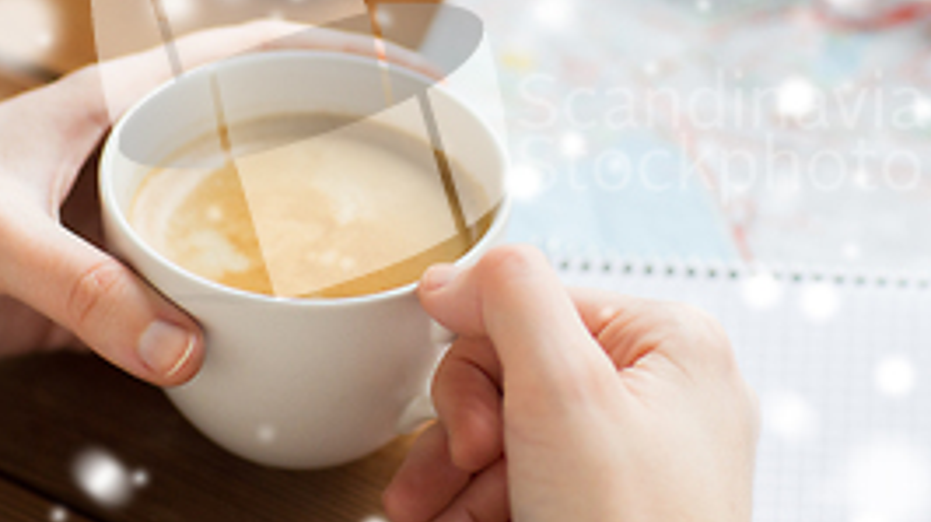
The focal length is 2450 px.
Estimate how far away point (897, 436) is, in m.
0.575
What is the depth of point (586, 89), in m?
0.682
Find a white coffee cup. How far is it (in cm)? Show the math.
Location: (295, 341)
Opposite edges: (264, 54), (327, 464)
Apparent span = √((327 − 264)² + (464 − 54)²) = 415 px
Real span ≈ 9.2 cm
Depth = focal length × real span / apparent span = 2450 × 9.2 / 415 = 54.3 cm
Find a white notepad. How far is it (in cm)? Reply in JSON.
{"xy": [824, 460], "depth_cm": 57.1}
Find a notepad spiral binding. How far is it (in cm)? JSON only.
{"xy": [736, 271], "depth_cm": 61.5}
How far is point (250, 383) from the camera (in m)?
0.535
